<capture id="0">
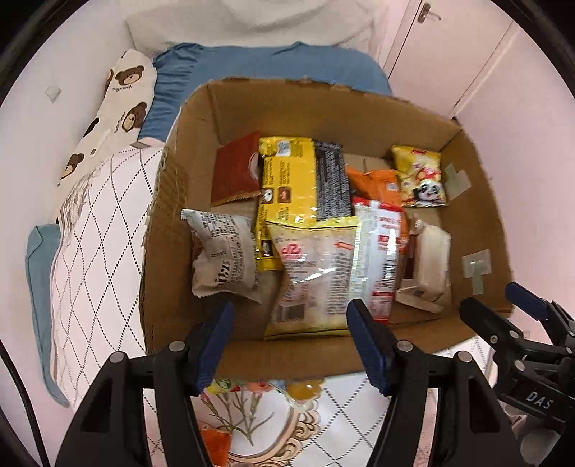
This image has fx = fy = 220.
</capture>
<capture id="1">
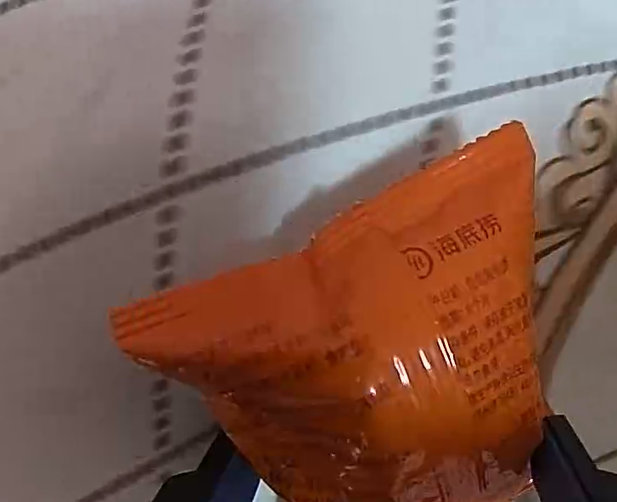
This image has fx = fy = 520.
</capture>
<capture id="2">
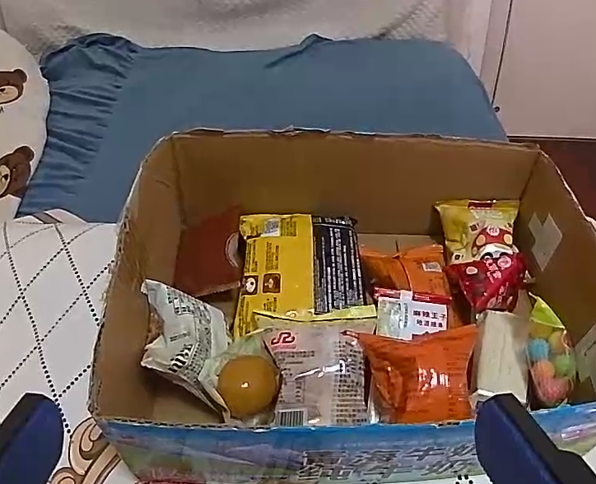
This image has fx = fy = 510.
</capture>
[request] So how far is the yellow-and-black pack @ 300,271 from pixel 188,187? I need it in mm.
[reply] 124 millimeters
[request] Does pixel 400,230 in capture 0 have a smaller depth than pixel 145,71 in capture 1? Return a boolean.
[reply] False
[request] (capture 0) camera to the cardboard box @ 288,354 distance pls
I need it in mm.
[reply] 155 millimeters
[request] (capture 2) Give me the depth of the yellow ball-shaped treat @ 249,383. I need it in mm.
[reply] 312 millimeters
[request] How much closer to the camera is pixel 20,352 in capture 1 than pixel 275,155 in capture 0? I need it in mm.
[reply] 126 millimeters
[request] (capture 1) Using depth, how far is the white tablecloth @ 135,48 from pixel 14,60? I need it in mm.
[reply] 27 millimeters
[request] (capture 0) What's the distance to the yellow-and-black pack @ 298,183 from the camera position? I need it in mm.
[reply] 216 millimeters
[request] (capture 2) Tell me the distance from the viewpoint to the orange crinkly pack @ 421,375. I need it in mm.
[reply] 298 millimeters
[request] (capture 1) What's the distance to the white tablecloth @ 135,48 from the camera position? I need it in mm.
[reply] 91 millimeters
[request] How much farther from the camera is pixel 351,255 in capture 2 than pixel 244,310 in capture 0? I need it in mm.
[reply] 199 millimeters
